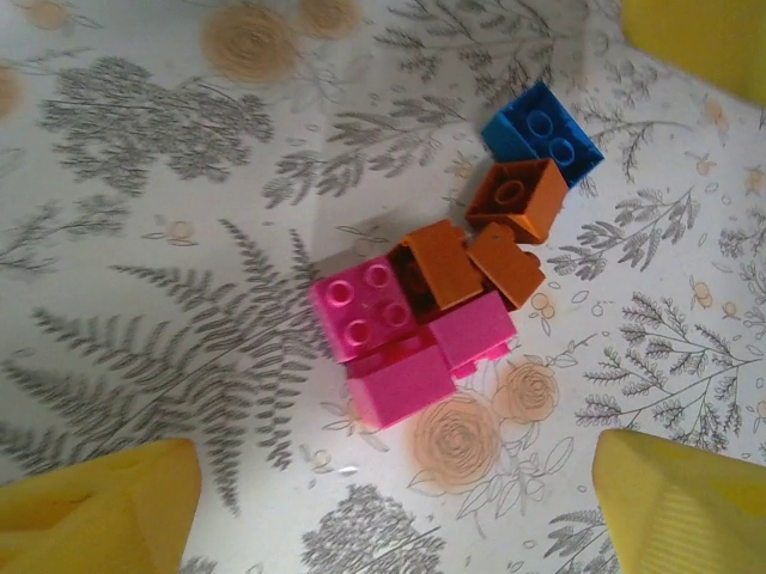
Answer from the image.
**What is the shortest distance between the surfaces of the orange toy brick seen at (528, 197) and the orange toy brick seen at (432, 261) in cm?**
1.8

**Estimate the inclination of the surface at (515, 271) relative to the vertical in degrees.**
89

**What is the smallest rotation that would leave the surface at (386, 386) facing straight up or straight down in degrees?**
0

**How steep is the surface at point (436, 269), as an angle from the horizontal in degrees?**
1

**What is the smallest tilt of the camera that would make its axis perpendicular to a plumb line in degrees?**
71

